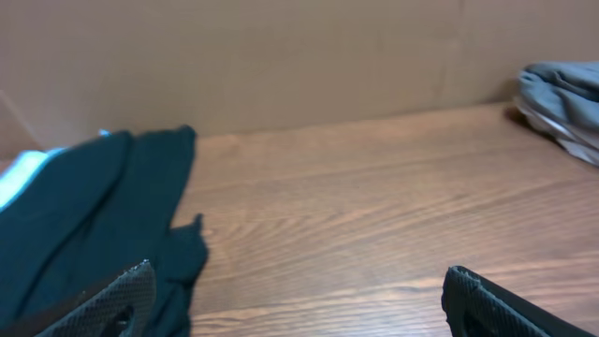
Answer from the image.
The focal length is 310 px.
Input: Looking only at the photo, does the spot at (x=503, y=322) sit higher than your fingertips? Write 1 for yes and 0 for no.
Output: 0
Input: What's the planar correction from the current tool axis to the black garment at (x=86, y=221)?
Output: left by 11.4 inches and down by 6.7 inches
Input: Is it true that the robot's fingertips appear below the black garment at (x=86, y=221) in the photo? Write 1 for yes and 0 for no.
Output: 1
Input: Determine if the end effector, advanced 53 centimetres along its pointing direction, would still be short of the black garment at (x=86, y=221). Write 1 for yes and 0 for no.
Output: 0
